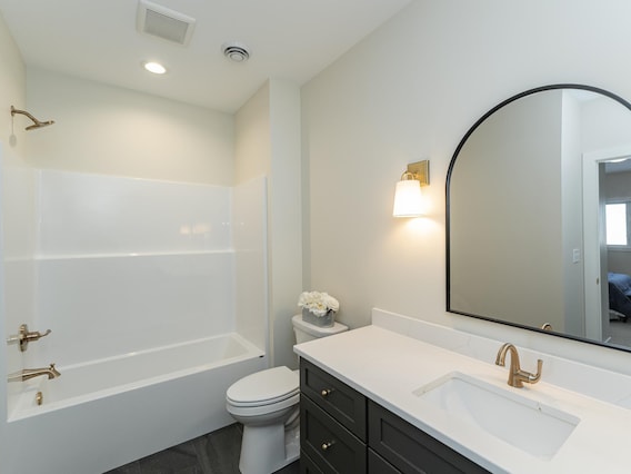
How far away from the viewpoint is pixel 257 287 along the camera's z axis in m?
2.56

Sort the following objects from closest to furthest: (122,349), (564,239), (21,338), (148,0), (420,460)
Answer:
(420,460) < (564,239) < (148,0) < (21,338) < (122,349)

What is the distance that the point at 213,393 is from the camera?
2.25 metres

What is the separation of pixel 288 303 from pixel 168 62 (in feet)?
6.32

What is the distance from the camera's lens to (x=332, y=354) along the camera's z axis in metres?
1.40

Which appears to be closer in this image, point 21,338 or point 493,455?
point 493,455

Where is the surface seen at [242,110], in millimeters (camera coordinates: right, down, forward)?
(-671, -1172, 2926)

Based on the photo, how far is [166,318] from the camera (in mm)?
2720

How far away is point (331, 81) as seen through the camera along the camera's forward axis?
2179 mm

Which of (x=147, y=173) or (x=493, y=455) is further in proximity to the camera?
(x=147, y=173)

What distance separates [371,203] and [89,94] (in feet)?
7.81

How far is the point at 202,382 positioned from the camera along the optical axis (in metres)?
2.21

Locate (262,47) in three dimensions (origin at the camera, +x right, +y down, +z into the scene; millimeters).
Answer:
(-333, -1209, 2003)

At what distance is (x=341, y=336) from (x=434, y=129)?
1148 mm

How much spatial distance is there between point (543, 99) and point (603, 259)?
0.61 metres

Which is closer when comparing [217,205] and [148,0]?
[148,0]

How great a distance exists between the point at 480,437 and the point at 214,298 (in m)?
2.52

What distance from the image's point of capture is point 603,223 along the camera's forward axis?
3.27 feet

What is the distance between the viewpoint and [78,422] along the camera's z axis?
1.84 metres

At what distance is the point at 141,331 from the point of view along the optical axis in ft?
8.63

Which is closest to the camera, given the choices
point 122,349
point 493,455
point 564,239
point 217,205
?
point 493,455

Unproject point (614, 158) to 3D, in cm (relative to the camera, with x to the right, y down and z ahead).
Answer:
(98, -26, 97)

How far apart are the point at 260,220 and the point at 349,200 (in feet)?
2.66
